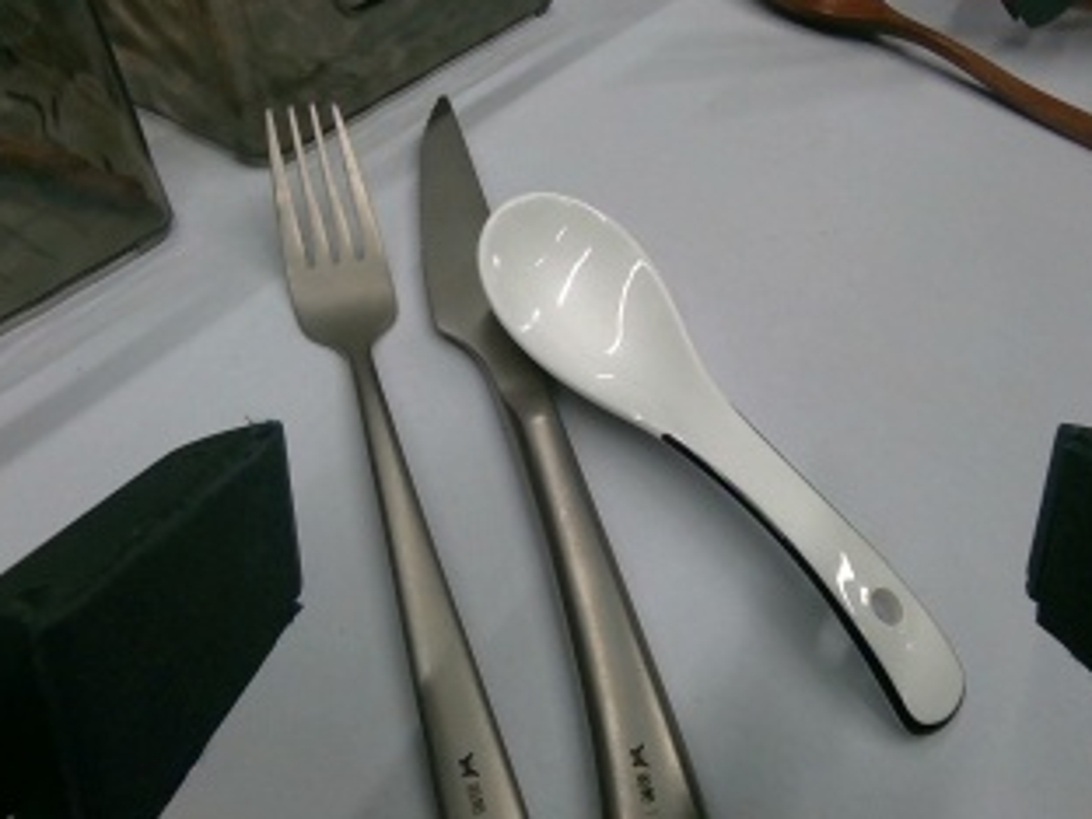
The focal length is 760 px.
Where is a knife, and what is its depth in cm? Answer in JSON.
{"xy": [649, 785], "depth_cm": 11.6}
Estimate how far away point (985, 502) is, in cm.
16.4
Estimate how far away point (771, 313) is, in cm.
19.6
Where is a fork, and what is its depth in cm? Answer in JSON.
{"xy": [341, 281], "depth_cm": 18.2}
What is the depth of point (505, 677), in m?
0.130
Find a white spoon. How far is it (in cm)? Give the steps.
Pixel: (582, 302)
Edge pixels: (497, 213), (962, 678)
Size in pixels = √((962 - 497)² + (678 - 213)²) = 658 px
Real size ≈ 13.2 cm
Distance from the camera = focal length × real size / size in pixels = 760 × 13.2 / 658 = 15.2 cm
